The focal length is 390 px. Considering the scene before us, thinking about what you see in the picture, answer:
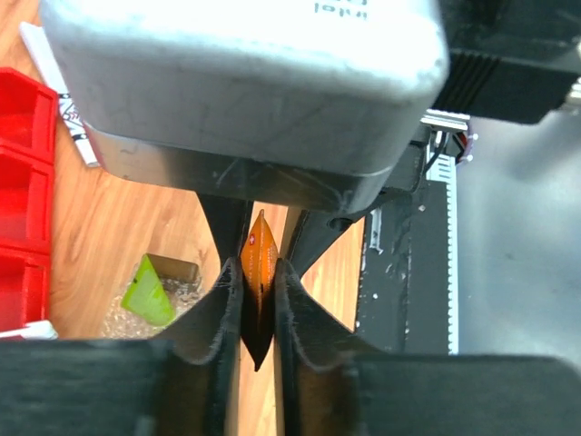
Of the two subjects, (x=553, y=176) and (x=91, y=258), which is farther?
(x=553, y=176)

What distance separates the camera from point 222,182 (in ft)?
0.358

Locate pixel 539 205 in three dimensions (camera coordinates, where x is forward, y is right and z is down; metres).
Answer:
(0.609, 0.371, -0.018)

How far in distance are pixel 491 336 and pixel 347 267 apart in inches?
7.84

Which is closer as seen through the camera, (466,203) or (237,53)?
(237,53)

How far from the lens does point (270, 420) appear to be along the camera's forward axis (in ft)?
1.413

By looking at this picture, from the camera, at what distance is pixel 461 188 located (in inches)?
23.55

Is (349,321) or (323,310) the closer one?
(323,310)

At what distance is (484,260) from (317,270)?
0.235m

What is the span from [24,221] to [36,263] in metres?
0.091

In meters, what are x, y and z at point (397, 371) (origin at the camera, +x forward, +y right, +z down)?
(0.034, 0.009, 0.013)

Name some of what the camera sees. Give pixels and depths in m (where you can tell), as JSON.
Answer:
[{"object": "orange toothpaste tube", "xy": [260, 259], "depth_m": 0.128}, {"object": "clear tray", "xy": [130, 318]}]

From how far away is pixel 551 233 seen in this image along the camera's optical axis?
59.1 cm

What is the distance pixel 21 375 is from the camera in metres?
0.031

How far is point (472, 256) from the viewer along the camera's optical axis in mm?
553

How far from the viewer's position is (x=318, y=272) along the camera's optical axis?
50.9 cm

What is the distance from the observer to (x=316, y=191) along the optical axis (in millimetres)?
111
